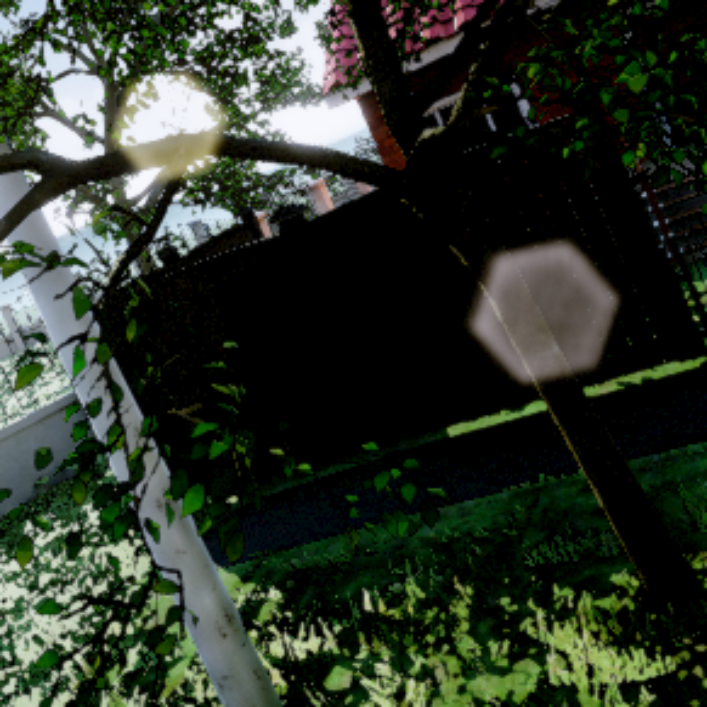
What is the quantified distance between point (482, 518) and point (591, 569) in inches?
45.7

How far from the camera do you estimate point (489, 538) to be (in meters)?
6.04

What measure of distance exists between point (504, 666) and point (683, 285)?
5243 millimetres

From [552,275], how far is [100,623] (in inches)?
203

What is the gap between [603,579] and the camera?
5144mm

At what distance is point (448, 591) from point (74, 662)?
3487 mm

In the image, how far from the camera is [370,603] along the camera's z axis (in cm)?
584

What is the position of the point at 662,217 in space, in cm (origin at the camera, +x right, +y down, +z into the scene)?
(354, -164, 891)

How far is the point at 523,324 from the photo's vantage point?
4233mm

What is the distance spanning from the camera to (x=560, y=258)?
22.8 feet

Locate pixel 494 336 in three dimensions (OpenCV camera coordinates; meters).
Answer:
(1.30, -0.23, 7.38)

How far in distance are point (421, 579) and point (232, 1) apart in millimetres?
26716

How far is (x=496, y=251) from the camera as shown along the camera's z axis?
415 cm

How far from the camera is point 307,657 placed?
18.9 ft

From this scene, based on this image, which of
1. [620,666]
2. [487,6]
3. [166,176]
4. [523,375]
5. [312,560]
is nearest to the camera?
[487,6]

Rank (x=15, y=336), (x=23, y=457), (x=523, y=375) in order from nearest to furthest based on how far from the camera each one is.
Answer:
(x=523, y=375) → (x=23, y=457) → (x=15, y=336)

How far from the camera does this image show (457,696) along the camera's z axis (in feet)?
14.6

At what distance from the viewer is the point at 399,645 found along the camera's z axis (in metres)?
5.44

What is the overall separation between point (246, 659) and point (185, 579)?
24.8 inches

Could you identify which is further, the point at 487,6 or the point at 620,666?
the point at 620,666

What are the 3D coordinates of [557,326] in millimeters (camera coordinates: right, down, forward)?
(1843, -315, 7191)

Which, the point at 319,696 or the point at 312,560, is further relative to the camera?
the point at 312,560
